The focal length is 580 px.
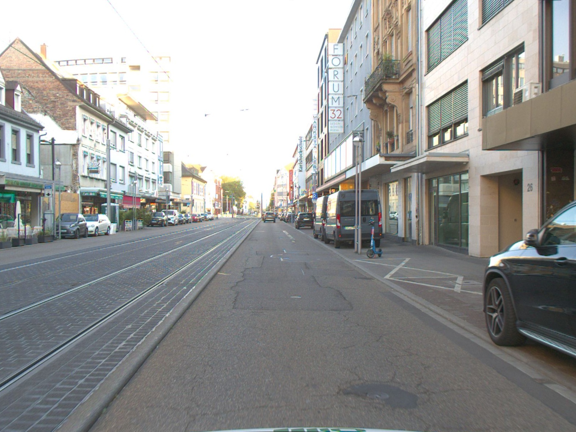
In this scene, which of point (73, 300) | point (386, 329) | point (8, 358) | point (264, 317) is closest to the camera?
point (8, 358)

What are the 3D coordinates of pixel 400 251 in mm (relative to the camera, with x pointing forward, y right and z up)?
(22399, 4316, -1309)

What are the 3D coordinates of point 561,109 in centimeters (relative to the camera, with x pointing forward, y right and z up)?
(1089, 513, 190)

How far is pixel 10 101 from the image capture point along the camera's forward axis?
3926cm

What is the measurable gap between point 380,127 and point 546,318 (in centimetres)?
2983

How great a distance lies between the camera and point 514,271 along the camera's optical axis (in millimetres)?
6425

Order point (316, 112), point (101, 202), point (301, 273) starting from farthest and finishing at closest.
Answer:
point (316, 112)
point (101, 202)
point (301, 273)

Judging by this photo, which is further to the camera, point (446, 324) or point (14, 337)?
point (446, 324)

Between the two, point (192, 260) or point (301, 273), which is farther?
point (192, 260)

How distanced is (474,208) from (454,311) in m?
11.4

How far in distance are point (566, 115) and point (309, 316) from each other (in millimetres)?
6111

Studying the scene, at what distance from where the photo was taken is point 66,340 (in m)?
6.69

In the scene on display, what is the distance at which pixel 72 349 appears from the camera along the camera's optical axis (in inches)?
245

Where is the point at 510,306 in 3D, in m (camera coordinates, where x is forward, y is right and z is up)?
(6.65, 2.55, -0.98)

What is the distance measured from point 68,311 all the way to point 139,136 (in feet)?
226

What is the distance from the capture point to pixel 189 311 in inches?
353

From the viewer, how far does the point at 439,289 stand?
11590 millimetres

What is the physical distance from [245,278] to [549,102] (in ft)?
24.5

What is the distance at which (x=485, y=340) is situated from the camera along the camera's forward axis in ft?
23.6

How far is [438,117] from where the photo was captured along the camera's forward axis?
79.0 feet

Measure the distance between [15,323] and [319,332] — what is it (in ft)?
13.1

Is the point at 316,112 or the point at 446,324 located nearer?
the point at 446,324

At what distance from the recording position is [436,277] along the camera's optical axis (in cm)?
1430
